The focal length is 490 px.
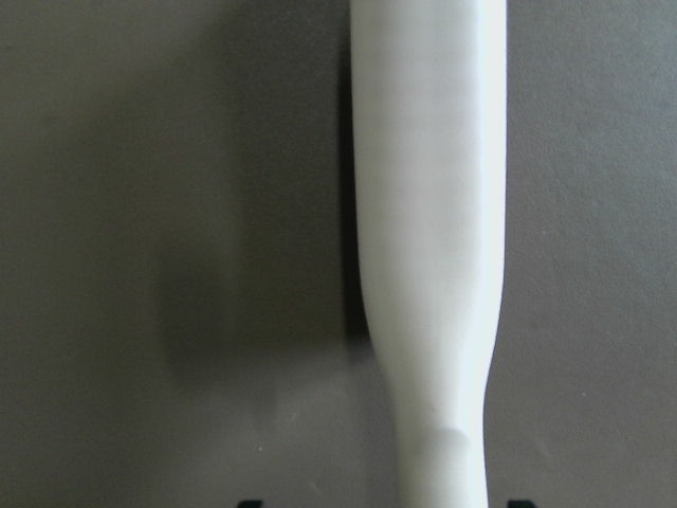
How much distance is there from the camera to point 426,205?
4.94 inches

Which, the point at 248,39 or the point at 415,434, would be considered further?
the point at 248,39

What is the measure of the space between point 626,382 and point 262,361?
14.2cm

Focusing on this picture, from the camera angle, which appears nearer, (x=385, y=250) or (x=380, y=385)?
(x=385, y=250)

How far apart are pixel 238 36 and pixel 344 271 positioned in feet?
0.32

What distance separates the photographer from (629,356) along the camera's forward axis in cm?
18.9

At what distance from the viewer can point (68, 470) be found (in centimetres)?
19.8

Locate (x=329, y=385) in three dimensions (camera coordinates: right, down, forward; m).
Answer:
(-0.004, 0.053, 0.193)

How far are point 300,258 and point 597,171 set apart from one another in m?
0.12

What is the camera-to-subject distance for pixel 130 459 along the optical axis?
0.20 m

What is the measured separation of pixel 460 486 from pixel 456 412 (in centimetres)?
1.8

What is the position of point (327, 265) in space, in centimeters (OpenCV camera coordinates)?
(-0.5, 0.5, 18.9)

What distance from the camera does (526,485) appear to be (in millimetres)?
194

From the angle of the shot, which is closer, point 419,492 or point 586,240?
point 419,492

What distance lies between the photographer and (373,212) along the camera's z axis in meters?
0.13

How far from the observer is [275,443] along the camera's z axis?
0.20 metres

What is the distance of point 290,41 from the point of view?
18.1 cm

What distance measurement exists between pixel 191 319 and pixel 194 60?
0.10 m

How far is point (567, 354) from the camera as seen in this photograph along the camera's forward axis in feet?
0.62

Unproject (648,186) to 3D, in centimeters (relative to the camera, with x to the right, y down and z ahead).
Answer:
(11.6, -2.5, 18.3)

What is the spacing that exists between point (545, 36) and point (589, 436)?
154 millimetres
